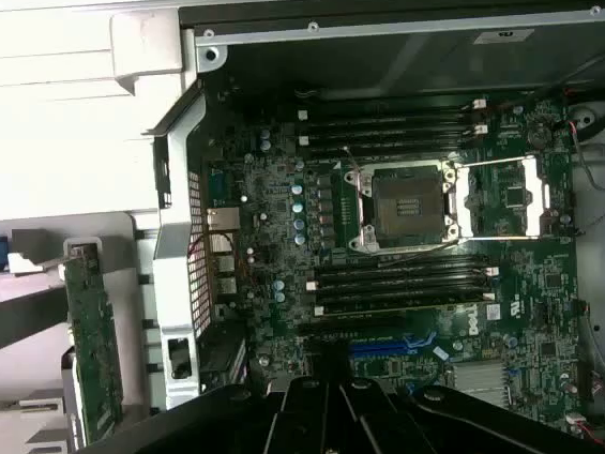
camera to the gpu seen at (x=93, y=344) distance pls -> 30.9cm
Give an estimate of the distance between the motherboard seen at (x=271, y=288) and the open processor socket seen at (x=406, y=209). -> 13.0cm
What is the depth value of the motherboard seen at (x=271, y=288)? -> 35.1cm
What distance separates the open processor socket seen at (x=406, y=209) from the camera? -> 35.0cm
